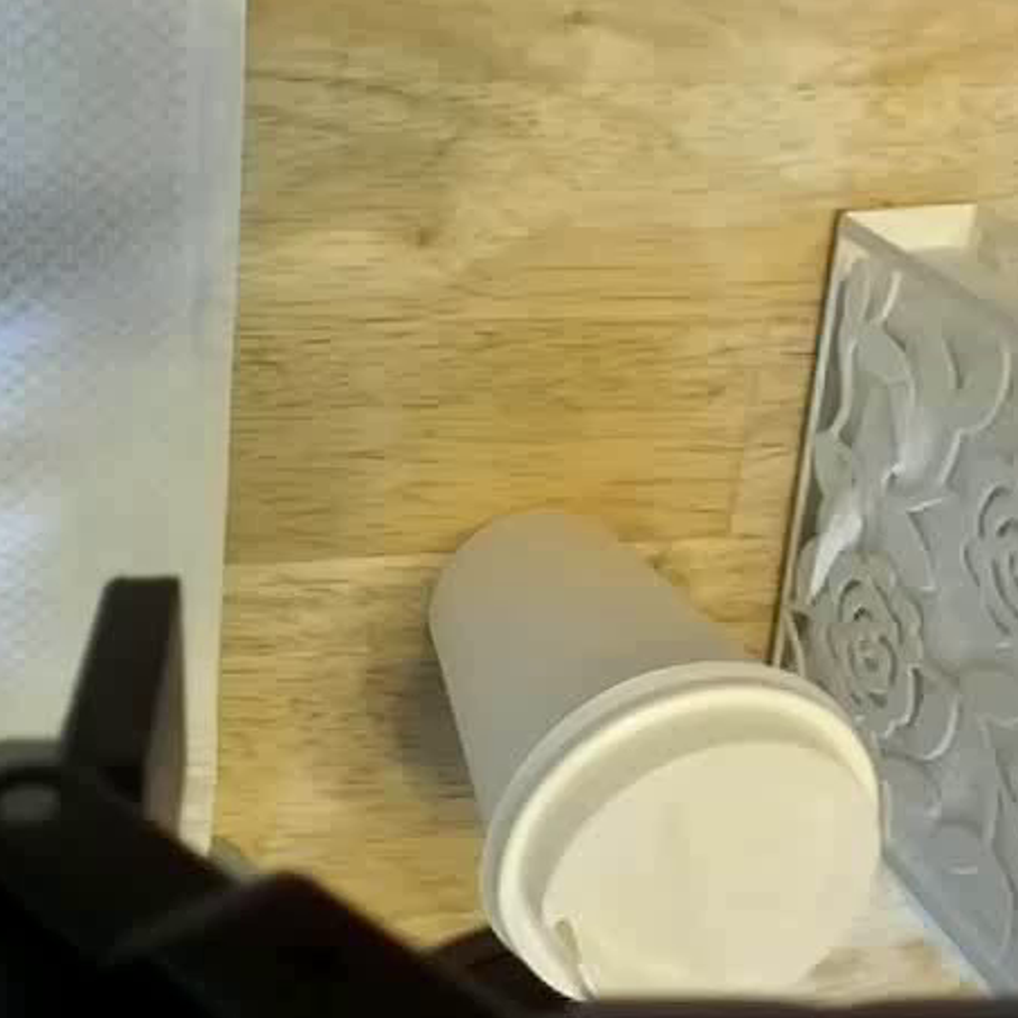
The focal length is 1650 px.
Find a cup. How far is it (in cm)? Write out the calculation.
Position in the image: (677, 798)
Endpoints: (474, 785), (843, 717)
Size in the image = √((843 - 474)² + (785 - 717)²) = 375 px
Physical size ≈ 8.4 cm
Depth = focal length · physical size / size in the image = 1650 · 8.4 / 375 = 37.0 cm
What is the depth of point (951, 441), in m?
0.392
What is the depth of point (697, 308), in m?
0.434
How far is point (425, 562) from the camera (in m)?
0.452
